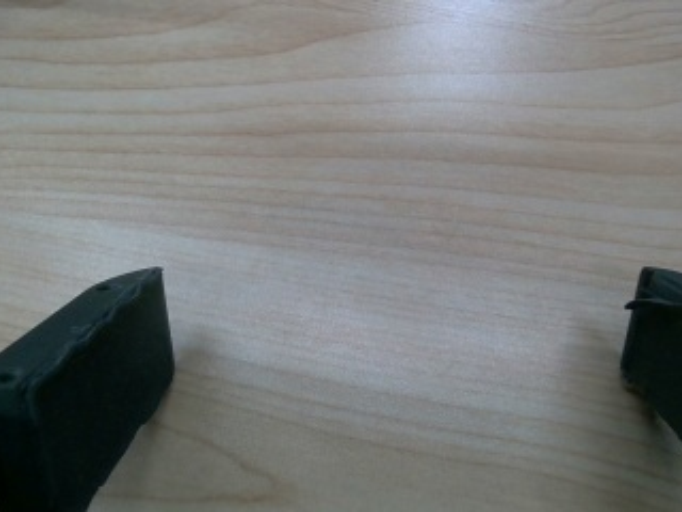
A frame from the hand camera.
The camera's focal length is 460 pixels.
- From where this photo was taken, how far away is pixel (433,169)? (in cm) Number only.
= 12
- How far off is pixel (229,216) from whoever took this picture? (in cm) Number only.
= 11
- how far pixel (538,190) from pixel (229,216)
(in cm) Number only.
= 8
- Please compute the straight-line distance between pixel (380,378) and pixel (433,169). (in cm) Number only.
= 5
